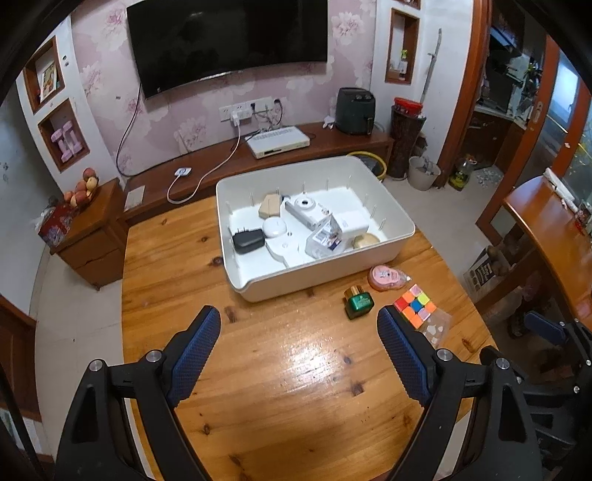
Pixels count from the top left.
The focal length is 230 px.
pixel <473, 188> depth value: 1589 millimetres
sensor-to-pixel <379, 261> distance: 377 millimetres
camera-to-pixel <236, 307> distance: 353 millimetres
distance from camera to pixel <399, 411>: 244 millimetres
